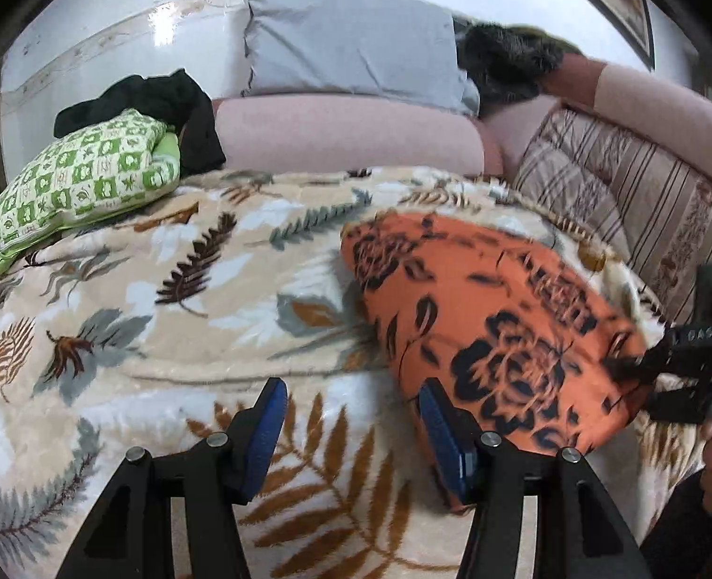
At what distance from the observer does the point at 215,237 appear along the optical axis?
34.4 centimetres

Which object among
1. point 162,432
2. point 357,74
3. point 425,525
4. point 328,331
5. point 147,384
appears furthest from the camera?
point 357,74

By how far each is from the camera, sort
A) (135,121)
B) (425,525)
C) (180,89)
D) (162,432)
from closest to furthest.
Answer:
1. (425,525)
2. (162,432)
3. (135,121)
4. (180,89)

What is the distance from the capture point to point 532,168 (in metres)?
0.594

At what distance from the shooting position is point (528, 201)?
596mm

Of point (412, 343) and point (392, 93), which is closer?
point (412, 343)

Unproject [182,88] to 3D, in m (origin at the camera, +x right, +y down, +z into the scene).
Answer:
(-0.361, -0.437, 0.420)

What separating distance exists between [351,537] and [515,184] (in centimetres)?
78.6

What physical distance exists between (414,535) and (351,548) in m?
0.035

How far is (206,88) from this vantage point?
590 millimetres

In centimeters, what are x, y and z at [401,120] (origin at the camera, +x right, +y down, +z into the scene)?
(10.5, -38.7, 57.6)

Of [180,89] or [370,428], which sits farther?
[180,89]

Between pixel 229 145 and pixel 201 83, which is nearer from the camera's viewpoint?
pixel 229 145

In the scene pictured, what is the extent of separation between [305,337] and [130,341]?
0.166m

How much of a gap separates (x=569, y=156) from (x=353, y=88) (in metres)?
0.561

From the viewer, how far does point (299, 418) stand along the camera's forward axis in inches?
6.85

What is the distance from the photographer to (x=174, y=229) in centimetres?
33.0

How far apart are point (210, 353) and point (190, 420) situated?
64mm

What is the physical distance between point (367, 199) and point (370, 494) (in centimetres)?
44.6

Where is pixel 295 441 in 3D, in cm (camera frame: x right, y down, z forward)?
(-3.8, 9.5, 16.0)

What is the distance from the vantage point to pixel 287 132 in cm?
51.1

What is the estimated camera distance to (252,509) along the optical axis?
11.8 centimetres

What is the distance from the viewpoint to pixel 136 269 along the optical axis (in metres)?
0.286
